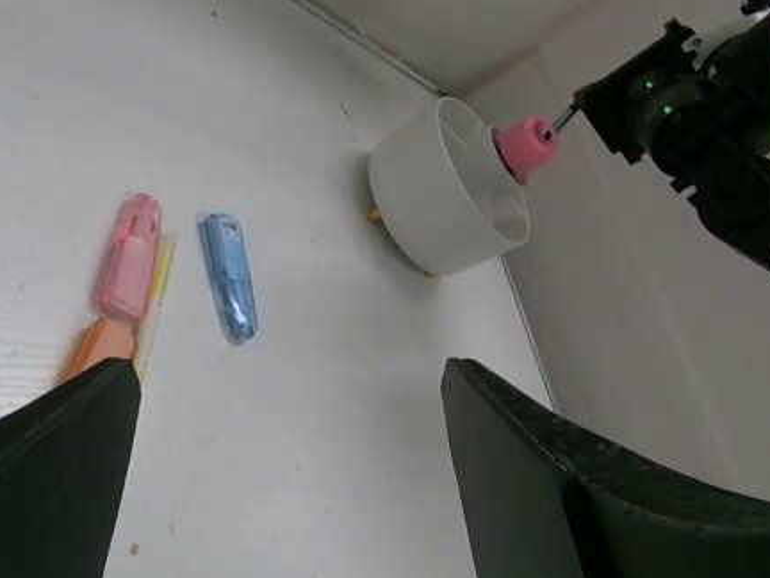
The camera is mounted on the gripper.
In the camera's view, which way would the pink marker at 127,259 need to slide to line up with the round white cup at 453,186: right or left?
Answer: right
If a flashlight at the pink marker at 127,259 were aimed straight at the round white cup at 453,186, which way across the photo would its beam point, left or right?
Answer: right
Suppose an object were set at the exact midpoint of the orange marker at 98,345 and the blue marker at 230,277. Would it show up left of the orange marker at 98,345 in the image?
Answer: no
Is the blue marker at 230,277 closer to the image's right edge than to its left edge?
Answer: no
